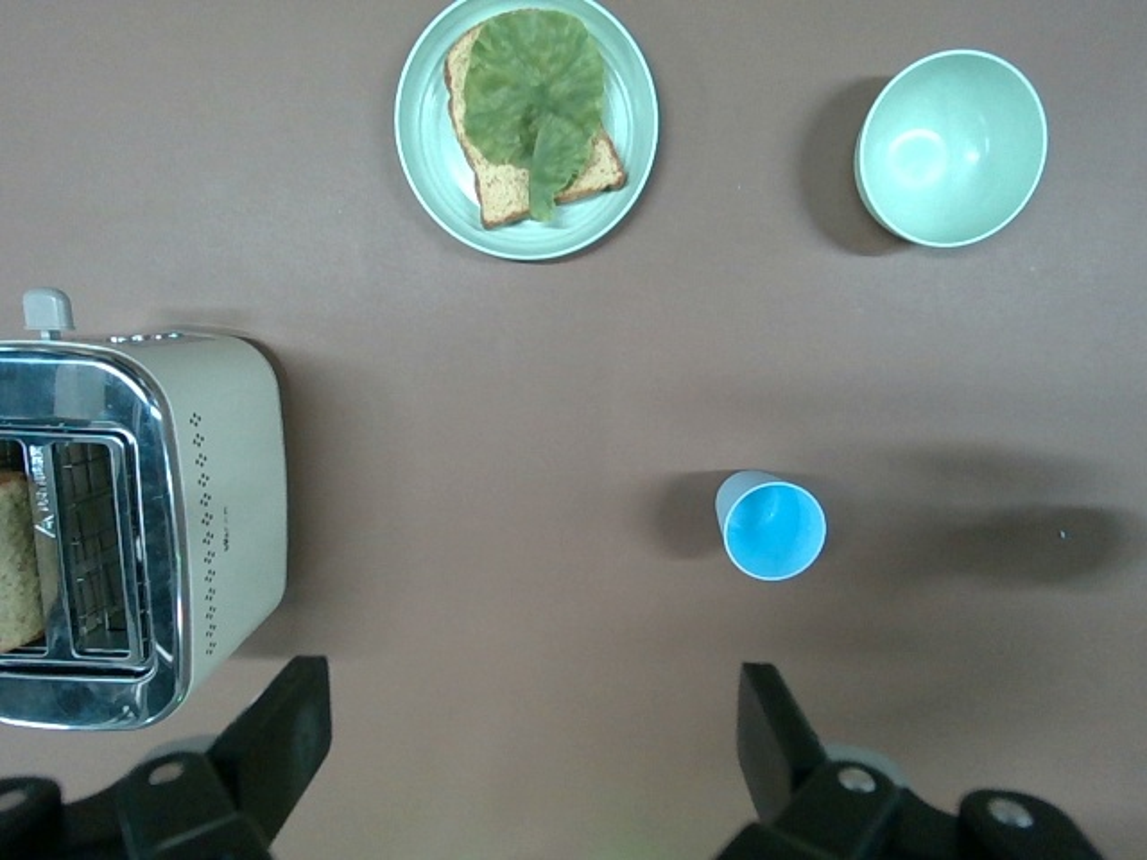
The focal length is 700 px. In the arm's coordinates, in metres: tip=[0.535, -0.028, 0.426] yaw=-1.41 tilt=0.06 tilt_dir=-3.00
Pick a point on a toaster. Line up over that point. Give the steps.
Toaster: at (144, 538)
Spot straight below the gripper: (568, 435)
Error right in the image: about -0.259 m
Error up in the image: about -0.034 m
Image right, in the arm's axes = (cos(yaw), sin(yaw)) = (cos(-1.41), sin(-1.41)) = (0.160, -0.987)
Image up, in the arm's axes = (-sin(yaw), cos(yaw)) = (0.987, 0.160)
Move = error right * image right + error up * image up = -0.259 * (0.160, -0.987) + (-0.034) * (0.987, 0.160) = (-0.075, 0.250) m
Target = tip + move = (0.535, -0.028) + (-0.075, 0.250) = (0.460, 0.222) m
Distance to move = sqrt((-0.075)^2 + 0.250^2) = 0.261 m
Lined up already (within 0.02 m)? 0.261 >= 0.02, so no
